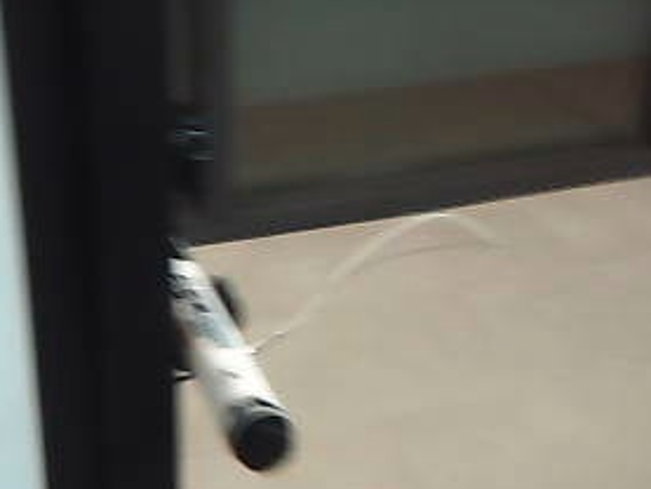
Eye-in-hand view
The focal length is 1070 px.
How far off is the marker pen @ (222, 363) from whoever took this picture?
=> 0.3 meters
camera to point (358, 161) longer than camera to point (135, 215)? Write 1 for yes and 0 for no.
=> 1
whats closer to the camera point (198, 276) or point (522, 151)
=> point (198, 276)
